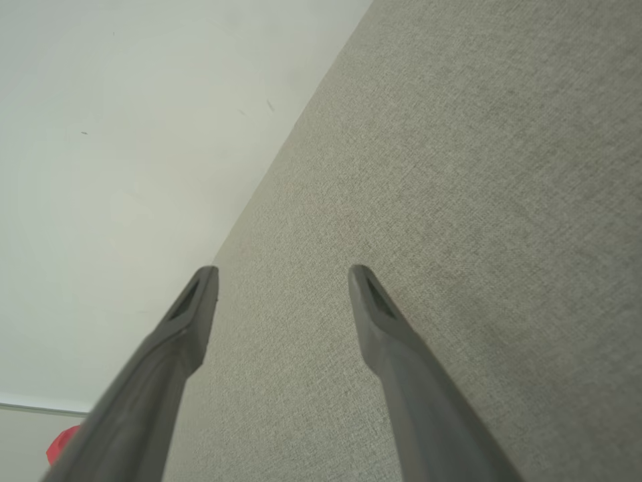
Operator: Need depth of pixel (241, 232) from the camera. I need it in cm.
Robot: It's roughly 39.3 centimeters from the lens.
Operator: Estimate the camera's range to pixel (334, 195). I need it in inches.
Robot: Somewhere near 9.5 inches.
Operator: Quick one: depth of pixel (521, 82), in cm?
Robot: Somewhere near 15.3 centimeters.
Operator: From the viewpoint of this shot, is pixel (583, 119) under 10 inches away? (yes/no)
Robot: Yes.
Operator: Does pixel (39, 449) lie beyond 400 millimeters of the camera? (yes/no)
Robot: Yes.
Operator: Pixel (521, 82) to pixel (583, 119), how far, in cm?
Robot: I get 3.6 centimeters.
